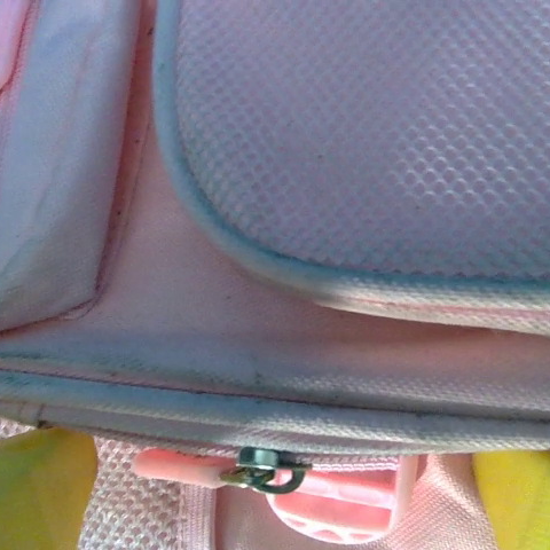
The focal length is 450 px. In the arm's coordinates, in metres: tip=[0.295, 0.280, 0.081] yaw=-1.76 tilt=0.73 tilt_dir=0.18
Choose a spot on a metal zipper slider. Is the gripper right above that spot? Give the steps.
Metal zipper slider: at (265, 470)
Going straight down, the gripper lands at: (285, 446)
Gap right in the picture ≈ 0.000 m
Gap up in the picture ≈ -0.002 m
Picture right, in the arm's axes = (cos(yaw), sin(yaw)) = (cos(-1.76), sin(-1.76)) = (-0.188, -0.982)
Picture up, in the arm's axes = (-sin(yaw), cos(yaw)) = (0.982, -0.188)
Move = gap right * picture right + gap up * picture up = 0.000 * (-0.188, -0.982) + (-0.002) * (0.982, -0.188) = (-0.002, 0.000) m
Goal = tip + move = (0.295, 0.280) + (-0.002, 0.000) = (0.293, 0.280) m
Distance to move = sqrt((-0.002)^2 + 0.000^2) = 0.002 m
Lined up (within 0.02 m)? 0.002 < 0.02, so yes
